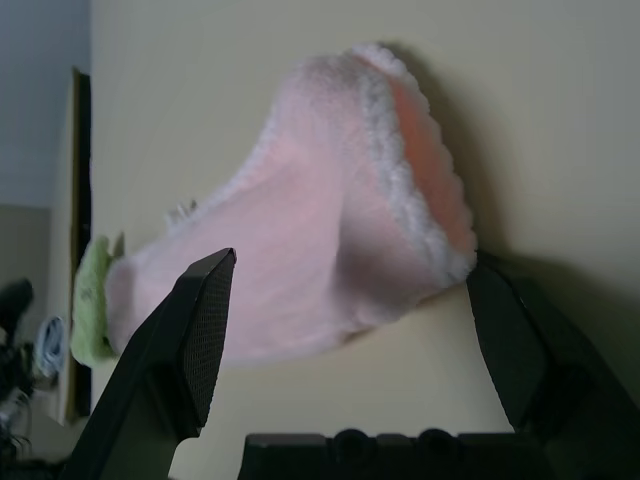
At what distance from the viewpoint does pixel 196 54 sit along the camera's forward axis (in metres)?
0.350

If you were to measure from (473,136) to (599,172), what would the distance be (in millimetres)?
48

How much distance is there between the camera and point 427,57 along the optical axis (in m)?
0.180

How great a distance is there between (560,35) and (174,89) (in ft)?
1.138

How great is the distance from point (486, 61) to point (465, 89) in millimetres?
13

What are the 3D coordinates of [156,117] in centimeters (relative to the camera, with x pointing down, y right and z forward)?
(-13.3, -17.2, 42.6)

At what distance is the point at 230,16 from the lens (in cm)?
30.4

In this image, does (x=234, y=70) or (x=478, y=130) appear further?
(x=234, y=70)

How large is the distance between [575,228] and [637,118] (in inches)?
1.47

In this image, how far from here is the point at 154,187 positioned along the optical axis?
0.418 meters

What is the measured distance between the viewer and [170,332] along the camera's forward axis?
3.08 inches

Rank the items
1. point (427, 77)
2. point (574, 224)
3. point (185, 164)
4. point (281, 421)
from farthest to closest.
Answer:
point (185, 164), point (281, 421), point (427, 77), point (574, 224)

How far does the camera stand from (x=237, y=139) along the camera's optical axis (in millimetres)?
290

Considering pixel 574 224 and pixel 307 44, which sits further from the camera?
pixel 307 44

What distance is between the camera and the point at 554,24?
0.141m

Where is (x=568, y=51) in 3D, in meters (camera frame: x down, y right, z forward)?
(-0.066, 0.089, 0.137)

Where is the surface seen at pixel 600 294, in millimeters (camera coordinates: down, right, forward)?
(17, 91, 124)

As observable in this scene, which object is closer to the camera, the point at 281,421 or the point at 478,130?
the point at 478,130

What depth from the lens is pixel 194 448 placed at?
33.6cm

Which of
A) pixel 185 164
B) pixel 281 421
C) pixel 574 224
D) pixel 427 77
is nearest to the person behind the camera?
pixel 574 224

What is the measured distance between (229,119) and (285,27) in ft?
0.269

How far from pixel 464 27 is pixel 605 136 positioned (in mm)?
77

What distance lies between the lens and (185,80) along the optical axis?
1.204ft
